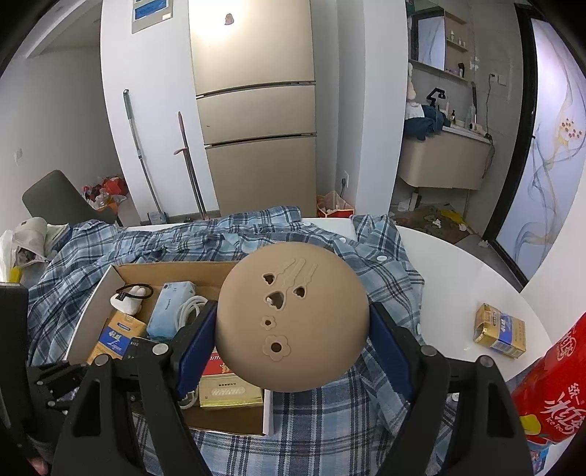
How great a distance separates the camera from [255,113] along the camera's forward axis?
861mm

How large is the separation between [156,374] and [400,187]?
6.295 ft

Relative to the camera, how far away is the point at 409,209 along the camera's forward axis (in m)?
1.764

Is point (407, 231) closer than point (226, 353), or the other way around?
point (226, 353)

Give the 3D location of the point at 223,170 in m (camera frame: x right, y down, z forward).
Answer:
(-0.335, -0.363, 1.020)

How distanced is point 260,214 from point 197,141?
1297 millimetres

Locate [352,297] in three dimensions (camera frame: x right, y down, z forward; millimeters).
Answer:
(30, 27, 109)

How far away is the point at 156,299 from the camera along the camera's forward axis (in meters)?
0.256

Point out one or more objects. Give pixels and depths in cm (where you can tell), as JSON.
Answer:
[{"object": "yellow cigarette pack", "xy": [500, 330]}, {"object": "fridge", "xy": [256, 110], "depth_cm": 85.2}, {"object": "red drink carton", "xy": [557, 388]}, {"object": "white round table", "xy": [476, 293], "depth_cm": 24.2}, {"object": "blue plaid shirt", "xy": [348, 421], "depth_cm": 14.9}]

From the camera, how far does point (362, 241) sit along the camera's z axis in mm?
323

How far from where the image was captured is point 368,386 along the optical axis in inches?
6.33

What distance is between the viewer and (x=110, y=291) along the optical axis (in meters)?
0.239

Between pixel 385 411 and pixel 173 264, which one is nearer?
pixel 385 411

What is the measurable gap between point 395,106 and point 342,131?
46.8cm

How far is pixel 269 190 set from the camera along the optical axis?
1114 mm

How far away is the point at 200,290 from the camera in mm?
269

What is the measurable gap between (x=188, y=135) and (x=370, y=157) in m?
1.193

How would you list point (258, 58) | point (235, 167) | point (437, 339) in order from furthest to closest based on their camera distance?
point (235, 167), point (258, 58), point (437, 339)
